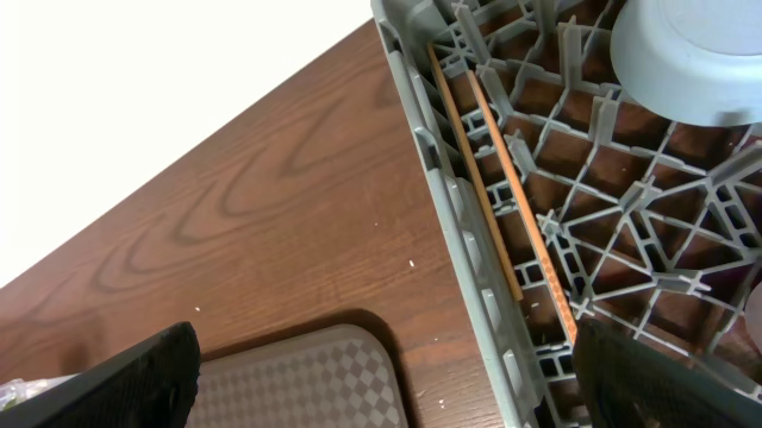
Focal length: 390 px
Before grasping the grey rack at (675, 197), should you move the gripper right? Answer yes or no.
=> Yes.
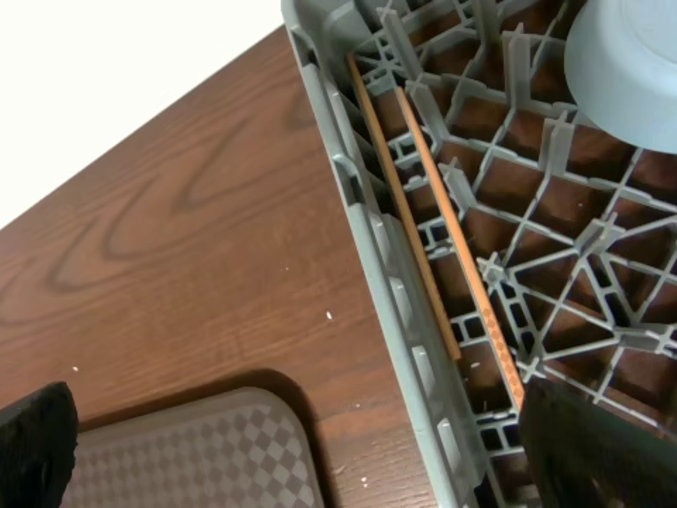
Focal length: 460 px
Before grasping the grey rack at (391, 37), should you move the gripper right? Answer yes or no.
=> Yes.
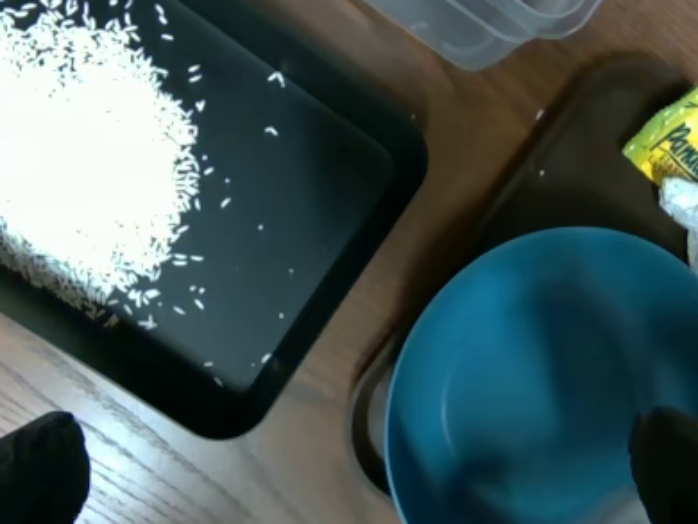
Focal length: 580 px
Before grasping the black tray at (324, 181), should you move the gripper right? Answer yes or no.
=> No.
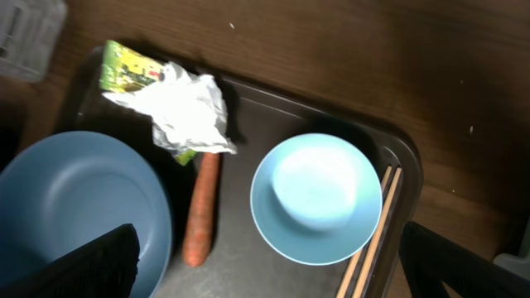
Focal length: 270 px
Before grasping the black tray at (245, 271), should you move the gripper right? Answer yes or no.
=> No.
